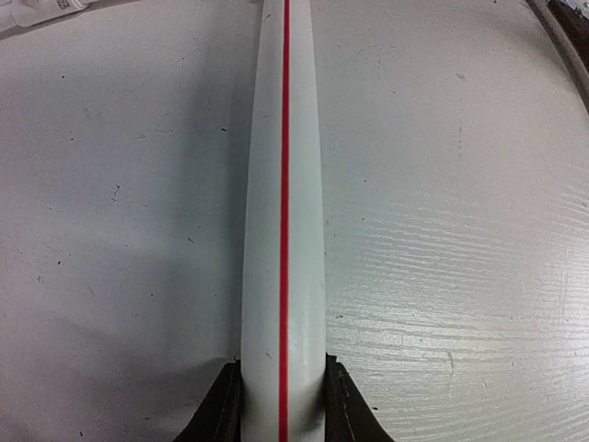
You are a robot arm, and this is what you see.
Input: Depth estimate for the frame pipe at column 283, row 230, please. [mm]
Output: Approximately 95 millimeters.
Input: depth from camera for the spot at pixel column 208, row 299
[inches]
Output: Around 4.2 inches.
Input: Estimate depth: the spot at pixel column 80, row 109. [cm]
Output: 13.6 centimeters from the camera.
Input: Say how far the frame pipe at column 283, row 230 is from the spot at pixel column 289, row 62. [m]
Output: About 0.077 meters.
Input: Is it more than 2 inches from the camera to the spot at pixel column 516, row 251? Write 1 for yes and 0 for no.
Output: 1
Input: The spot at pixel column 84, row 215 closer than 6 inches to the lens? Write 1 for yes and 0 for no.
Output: 1
